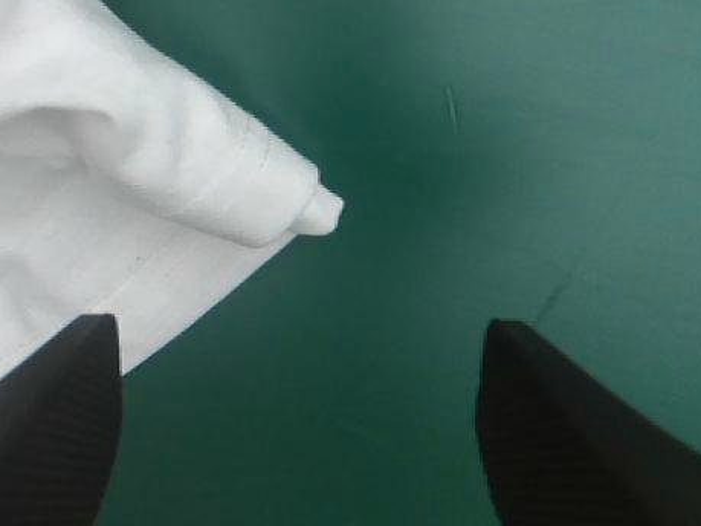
Right now, the cloth near (20, 170) is 9.3 centimetres from the gripper tips.
